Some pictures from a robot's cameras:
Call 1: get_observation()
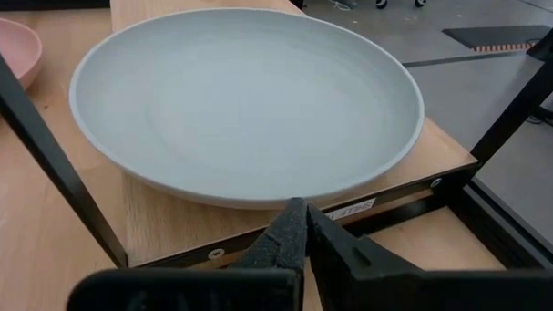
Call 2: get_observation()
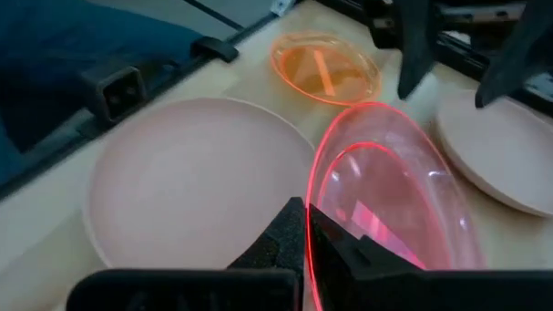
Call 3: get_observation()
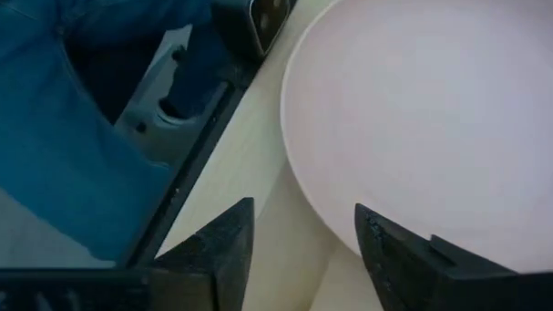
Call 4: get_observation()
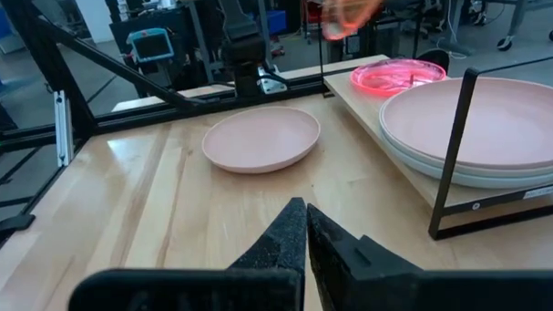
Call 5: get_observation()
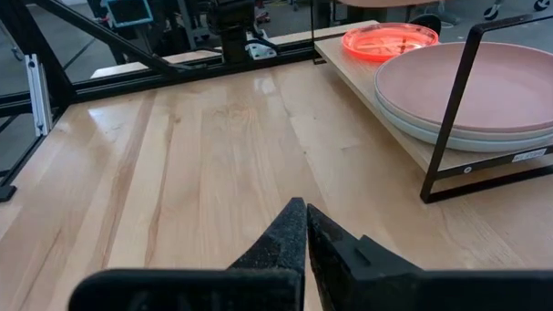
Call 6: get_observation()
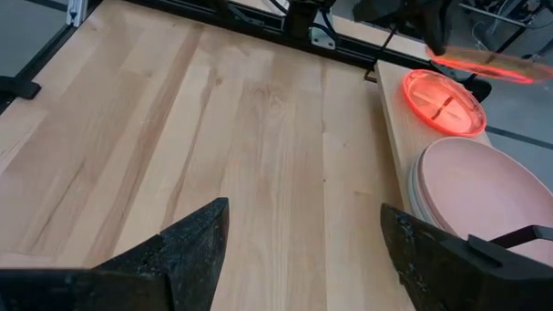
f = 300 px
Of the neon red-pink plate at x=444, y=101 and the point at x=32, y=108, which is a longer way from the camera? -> The neon red-pink plate at x=444, y=101.
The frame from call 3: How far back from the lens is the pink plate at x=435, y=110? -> Approximately 18.4 cm.
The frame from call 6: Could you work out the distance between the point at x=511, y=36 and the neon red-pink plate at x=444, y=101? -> Approximately 367.0 cm.
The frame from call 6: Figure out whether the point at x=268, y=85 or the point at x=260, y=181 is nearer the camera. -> The point at x=260, y=181.
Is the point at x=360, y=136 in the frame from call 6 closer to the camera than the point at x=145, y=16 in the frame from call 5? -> Yep.
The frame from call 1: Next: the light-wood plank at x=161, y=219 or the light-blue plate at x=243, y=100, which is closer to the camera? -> The light-wood plank.
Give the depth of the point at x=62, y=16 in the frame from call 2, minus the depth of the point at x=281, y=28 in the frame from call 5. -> -275.5 cm.
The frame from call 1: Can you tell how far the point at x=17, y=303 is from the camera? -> Approximately 13.6 cm.
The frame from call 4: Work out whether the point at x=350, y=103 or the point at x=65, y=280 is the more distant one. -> The point at x=350, y=103.
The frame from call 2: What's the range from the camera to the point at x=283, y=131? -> Approximately 30.4 cm.
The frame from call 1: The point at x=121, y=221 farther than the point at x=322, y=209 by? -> Approximately 2.9 cm.
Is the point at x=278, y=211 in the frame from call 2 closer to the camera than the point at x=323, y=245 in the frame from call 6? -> Yep.
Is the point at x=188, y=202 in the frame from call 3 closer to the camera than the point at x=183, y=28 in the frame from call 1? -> Yep.
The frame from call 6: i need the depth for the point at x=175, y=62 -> Approximately 47.5 cm.
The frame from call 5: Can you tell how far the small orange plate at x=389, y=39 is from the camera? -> Approximately 52.0 cm.
